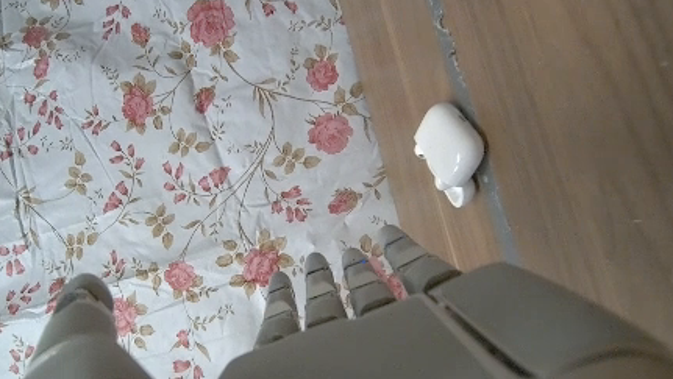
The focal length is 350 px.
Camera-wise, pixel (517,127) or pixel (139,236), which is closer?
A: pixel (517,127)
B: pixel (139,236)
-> A
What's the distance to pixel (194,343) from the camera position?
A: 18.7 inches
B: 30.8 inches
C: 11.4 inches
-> A
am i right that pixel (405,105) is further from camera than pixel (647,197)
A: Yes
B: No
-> A
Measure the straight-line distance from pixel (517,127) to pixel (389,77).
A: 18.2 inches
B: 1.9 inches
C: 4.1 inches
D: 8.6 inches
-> D
